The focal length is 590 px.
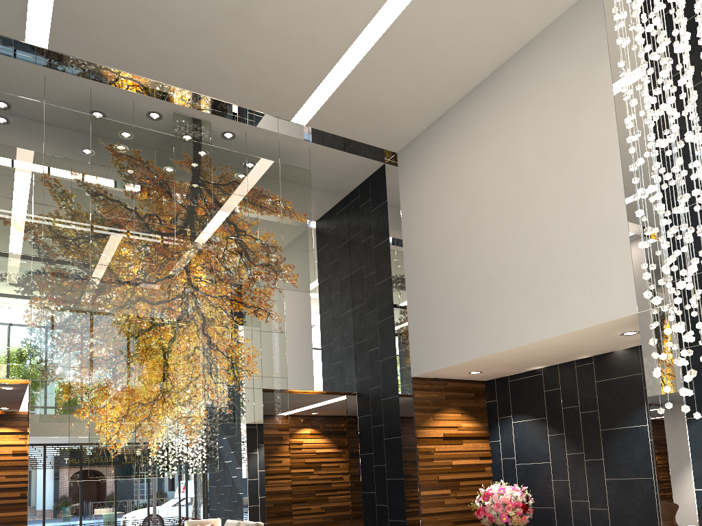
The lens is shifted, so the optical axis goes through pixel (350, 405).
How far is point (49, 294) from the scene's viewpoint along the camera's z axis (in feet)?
19.8

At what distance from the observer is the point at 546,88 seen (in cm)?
595

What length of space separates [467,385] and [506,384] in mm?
527

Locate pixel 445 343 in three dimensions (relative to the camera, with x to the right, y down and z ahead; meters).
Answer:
(1.15, -0.75, 7.18)

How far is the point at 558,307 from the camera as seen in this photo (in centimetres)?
576

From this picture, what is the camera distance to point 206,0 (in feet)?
17.8

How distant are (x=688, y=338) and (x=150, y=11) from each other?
5.49 metres

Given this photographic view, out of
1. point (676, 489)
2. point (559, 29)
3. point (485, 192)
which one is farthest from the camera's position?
point (485, 192)

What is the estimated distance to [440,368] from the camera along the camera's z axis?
7.26 metres

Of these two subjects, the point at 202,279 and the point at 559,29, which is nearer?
the point at 559,29

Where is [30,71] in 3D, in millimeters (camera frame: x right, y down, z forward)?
(-3374, -3512, 6223)

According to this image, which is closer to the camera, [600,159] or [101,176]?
[600,159]

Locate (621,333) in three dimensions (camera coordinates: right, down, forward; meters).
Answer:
(2.64, -0.70, 5.78)

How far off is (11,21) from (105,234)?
6.64 feet

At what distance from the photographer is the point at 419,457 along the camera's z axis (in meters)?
7.61

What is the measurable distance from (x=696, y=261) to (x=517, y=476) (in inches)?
179

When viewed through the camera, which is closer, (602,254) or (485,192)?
(602,254)

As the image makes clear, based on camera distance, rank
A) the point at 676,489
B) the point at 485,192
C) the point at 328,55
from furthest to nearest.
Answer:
1. the point at 485,192
2. the point at 328,55
3. the point at 676,489

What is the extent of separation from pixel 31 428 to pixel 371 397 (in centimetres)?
436

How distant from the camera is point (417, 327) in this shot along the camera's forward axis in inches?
302

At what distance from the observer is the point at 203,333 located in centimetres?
682

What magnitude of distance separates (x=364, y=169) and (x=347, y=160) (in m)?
0.36

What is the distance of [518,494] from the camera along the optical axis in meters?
7.07
